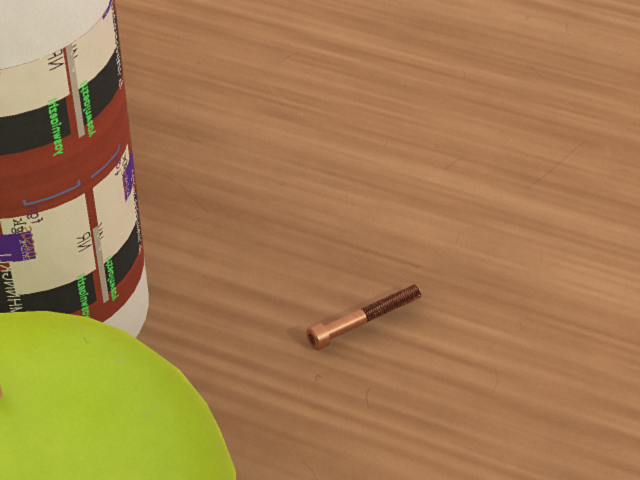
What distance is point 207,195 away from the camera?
1.246 feet

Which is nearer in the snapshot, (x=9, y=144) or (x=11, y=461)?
(x=11, y=461)

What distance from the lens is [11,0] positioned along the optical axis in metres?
0.255

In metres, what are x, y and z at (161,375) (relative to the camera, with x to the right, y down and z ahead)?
(-0.029, 0.025, 0.248)

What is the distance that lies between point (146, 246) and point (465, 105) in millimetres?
110

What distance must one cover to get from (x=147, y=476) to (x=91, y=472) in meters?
0.010

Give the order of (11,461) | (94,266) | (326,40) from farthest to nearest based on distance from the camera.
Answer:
(326,40), (94,266), (11,461)

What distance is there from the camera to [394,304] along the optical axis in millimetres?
344

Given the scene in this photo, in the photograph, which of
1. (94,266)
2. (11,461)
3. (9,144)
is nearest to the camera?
(11,461)

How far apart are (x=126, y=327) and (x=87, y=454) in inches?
4.29

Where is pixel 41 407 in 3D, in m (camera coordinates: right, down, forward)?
(-0.047, 0.028, 0.229)

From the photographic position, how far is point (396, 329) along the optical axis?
0.343m

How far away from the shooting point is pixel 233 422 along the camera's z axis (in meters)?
0.321

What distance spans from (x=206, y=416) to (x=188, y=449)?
0.049ft

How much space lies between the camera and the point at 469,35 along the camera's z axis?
437mm

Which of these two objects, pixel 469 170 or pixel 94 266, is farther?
pixel 469 170

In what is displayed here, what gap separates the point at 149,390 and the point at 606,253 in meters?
0.165

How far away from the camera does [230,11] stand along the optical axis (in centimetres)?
44.6

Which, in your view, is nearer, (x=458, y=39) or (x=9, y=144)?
(x=9, y=144)

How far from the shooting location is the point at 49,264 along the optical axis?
0.991 ft

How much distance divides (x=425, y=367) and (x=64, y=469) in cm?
13.0

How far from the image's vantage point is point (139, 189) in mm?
381

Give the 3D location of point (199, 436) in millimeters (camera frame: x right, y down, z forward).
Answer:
(-22, 36, 245)
